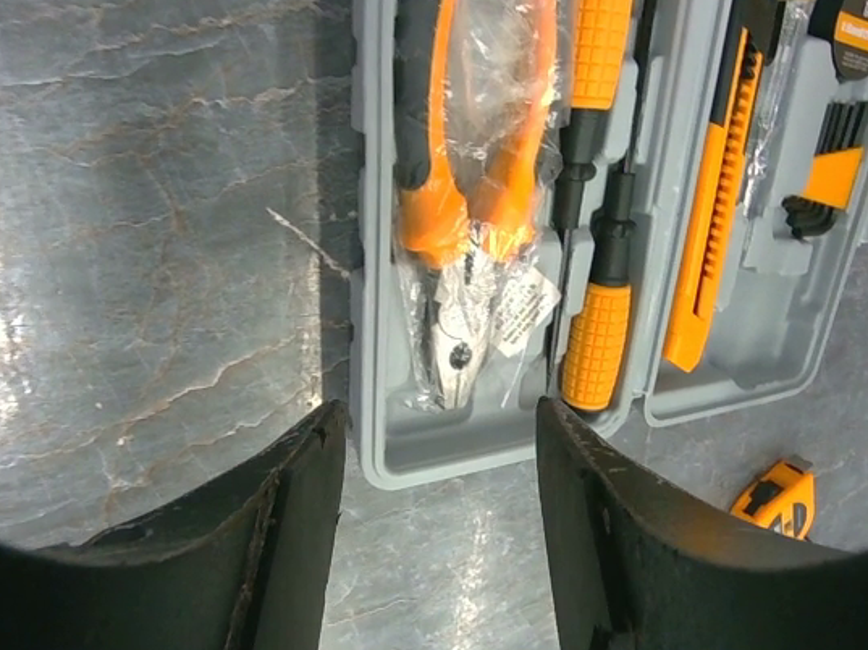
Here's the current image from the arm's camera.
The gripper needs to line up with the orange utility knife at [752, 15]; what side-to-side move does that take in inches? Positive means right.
+4.4
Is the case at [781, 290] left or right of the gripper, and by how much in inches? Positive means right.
+6.9
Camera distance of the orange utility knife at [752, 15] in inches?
8.8
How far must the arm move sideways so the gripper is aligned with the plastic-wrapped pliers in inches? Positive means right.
+0.3
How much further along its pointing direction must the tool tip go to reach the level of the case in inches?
5.7
